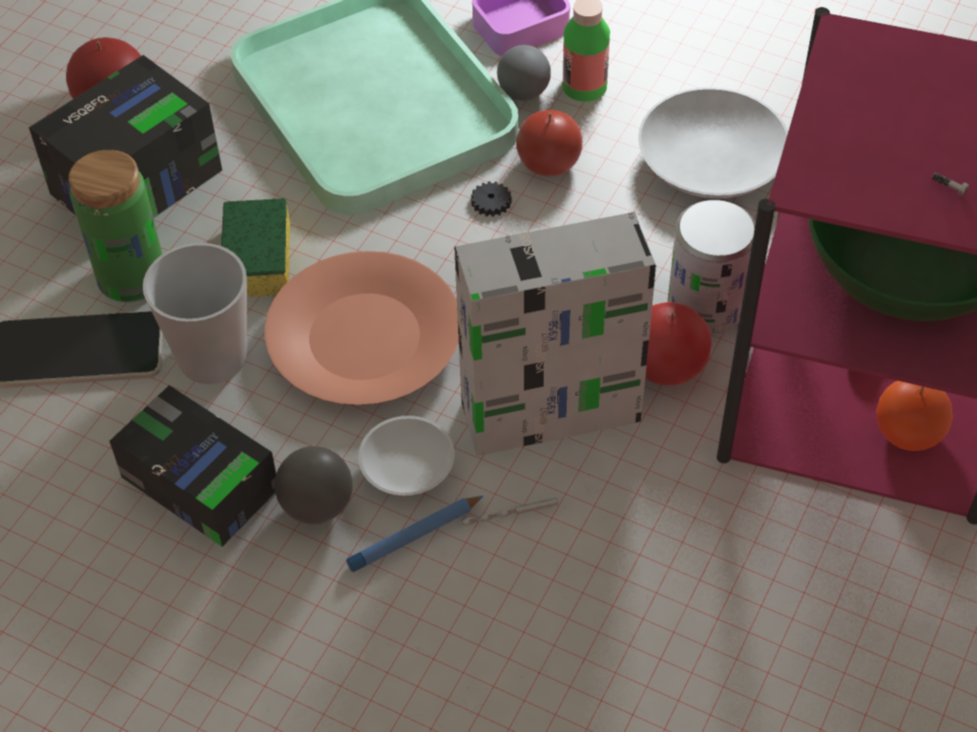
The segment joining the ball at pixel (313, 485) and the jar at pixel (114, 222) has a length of 0.3 metres.
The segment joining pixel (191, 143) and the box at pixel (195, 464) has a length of 0.4 metres.
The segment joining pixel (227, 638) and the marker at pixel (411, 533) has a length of 0.2 metres.
